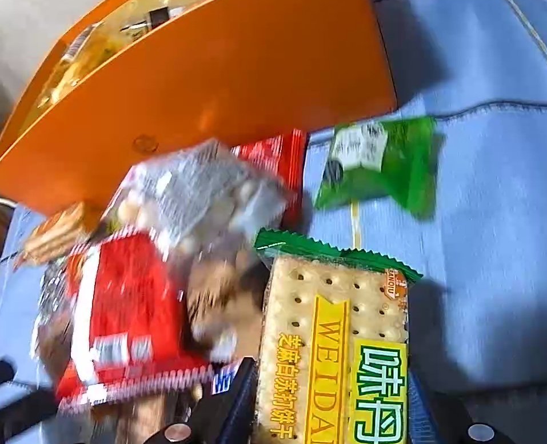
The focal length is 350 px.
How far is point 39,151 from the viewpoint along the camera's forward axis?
0.722 ft

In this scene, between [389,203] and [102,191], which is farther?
[102,191]

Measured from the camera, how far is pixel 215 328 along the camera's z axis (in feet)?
0.534

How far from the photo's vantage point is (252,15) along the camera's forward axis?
0.150 meters

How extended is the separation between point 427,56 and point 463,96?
5.0 centimetres

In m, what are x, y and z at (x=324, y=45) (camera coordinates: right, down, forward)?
(0.023, -0.093, 0.167)

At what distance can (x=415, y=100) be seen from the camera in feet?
0.684

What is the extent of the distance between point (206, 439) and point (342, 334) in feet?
0.171

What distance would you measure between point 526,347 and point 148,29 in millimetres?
304

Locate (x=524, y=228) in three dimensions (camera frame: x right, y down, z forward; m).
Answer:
(0.125, -0.001, 0.146)

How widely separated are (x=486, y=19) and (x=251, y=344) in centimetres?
29.9

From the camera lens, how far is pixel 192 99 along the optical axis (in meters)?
0.198

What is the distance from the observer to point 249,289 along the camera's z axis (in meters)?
0.165

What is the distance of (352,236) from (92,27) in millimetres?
285

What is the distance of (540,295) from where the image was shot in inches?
5.08

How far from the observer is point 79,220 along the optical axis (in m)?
0.264

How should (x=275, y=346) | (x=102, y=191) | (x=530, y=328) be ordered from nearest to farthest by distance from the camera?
(x=275, y=346), (x=530, y=328), (x=102, y=191)

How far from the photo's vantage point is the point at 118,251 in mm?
201

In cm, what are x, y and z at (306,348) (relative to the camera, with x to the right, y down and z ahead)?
(0.9, 3.7, 9.9)

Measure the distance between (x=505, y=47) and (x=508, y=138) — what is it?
0.315ft

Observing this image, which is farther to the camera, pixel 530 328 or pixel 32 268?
pixel 32 268

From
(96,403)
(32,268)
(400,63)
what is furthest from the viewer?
(32,268)
